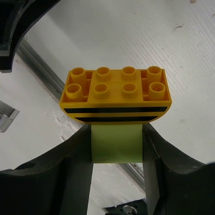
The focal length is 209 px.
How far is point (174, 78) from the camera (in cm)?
25.0
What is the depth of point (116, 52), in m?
0.260
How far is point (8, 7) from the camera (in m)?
0.152
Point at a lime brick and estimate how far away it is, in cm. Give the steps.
Location: (115, 152)
Opposite edges: (117, 125), (117, 163)
Span in the image = 163 - 125 = 38 px
Physical span: about 2.5 cm
Distance = focal length * physical span / span in the image = 209 * 2.5 / 38 = 13.8 cm
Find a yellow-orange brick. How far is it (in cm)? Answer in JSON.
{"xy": [117, 93], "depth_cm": 12.2}
